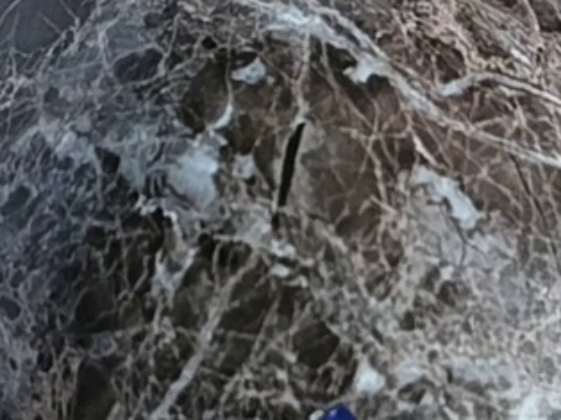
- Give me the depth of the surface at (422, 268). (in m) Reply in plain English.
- Measured from the camera, the surface at (422, 268) is 0.112m away.
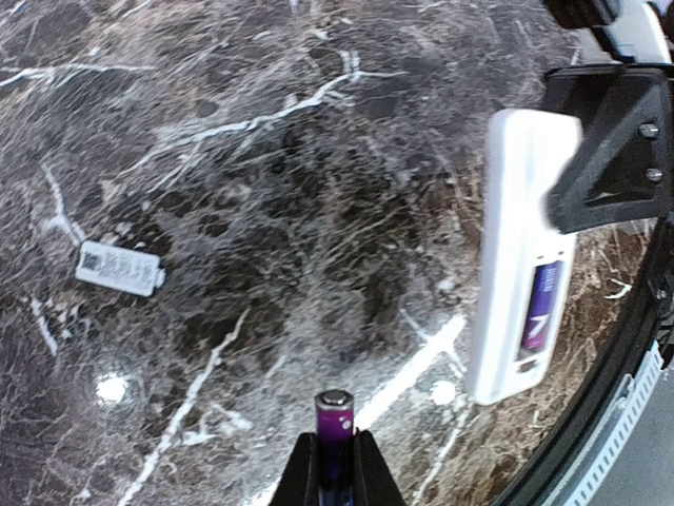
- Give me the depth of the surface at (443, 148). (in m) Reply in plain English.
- Measured from the camera, the surface at (443, 148) is 0.262m away.
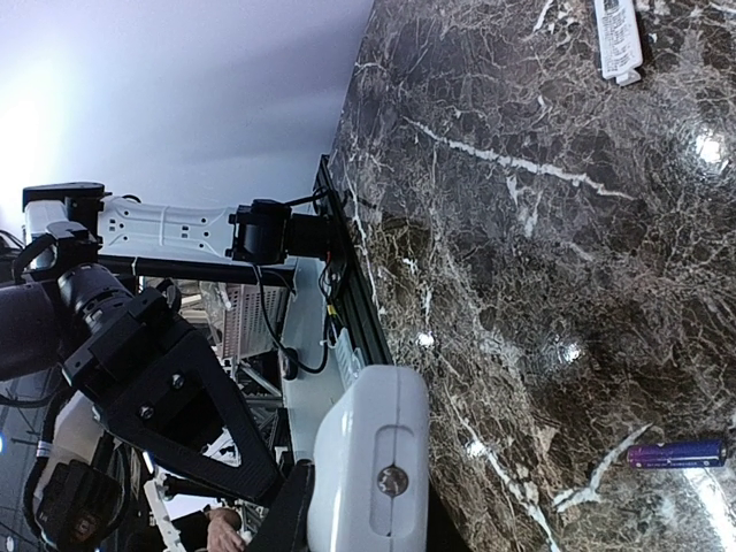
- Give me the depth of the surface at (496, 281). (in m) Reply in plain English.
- Measured from the camera, the surface at (496, 281) is 0.234m away.
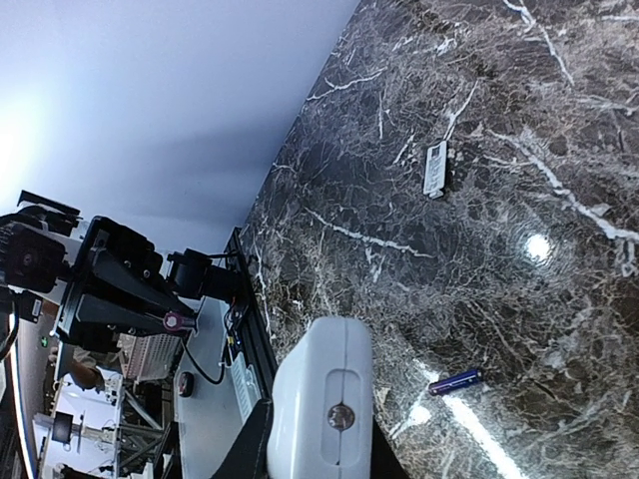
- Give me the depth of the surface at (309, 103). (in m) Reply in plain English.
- Measured from the camera, the surface at (309, 103) is 0.676m away.
